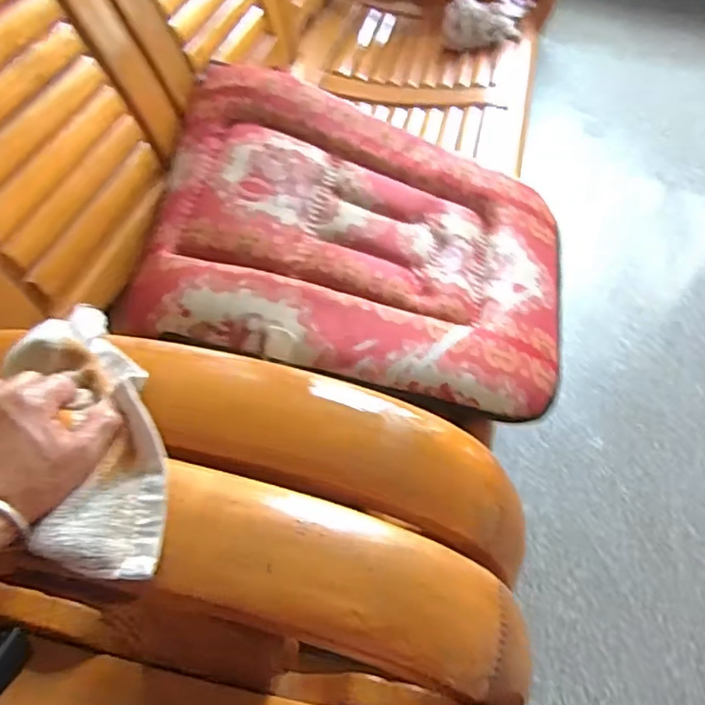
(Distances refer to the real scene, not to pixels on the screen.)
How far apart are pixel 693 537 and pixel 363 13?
1.590 m

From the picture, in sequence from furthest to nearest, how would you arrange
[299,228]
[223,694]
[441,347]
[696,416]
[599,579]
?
1. [696,416]
2. [599,579]
3. [299,228]
4. [441,347]
5. [223,694]

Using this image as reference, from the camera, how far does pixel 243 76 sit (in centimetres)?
98.9

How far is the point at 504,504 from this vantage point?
21.38 inches

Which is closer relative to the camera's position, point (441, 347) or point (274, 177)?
point (441, 347)

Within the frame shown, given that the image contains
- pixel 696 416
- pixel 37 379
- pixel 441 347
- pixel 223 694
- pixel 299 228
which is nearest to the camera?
pixel 37 379

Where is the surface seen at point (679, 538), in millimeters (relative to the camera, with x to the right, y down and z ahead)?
(632, 360, 1085)

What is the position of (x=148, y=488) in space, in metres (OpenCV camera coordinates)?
(-0.143, 0.098, 0.433)

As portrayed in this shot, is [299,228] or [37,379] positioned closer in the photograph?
[37,379]

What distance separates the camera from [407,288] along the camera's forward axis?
0.847 meters

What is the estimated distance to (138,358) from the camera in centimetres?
53.8

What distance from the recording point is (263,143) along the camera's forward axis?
924mm

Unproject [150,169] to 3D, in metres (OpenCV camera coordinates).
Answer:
(-0.293, -0.266, 0.932)

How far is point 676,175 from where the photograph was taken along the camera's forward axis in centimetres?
208.3

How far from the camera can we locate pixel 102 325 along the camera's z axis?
1.847 feet

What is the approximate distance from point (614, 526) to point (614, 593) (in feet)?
0.429

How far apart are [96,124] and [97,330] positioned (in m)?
0.428

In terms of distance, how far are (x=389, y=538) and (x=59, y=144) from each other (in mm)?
661

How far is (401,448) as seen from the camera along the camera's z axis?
500 mm

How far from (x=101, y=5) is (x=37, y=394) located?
2.253 ft

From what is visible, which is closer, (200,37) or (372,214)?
(372,214)

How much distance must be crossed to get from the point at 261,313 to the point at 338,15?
129.1 cm

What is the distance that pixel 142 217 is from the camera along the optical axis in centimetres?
89.6
